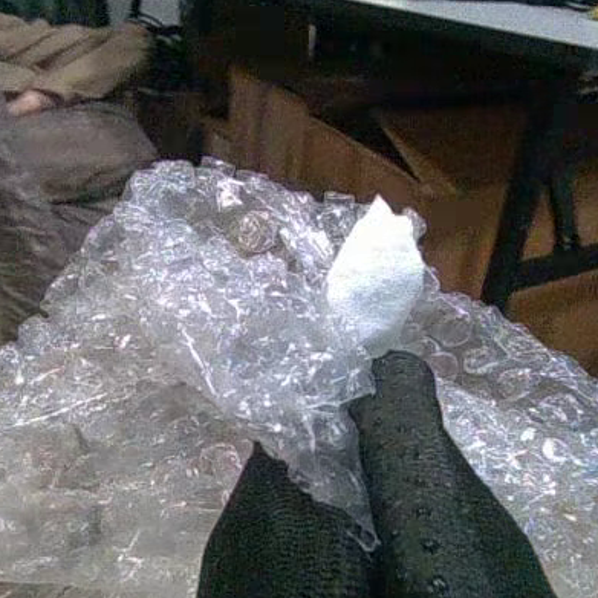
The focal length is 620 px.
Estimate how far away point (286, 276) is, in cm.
8.8
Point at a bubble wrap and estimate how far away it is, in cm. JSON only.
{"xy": [75, 462], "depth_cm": 10.5}
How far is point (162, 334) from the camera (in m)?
0.08
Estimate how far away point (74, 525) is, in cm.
10.7
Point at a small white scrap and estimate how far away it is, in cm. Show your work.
Location: (373, 280)
Endpoints: (336, 257), (417, 297)
Span in the image = √((417 − 336)² + (297 − 257)²) = 90 px
Physical span ≈ 1.3 cm
Depth = focal length × physical span / span in the image = 620 × 1.3 / 90 = 9.0 cm
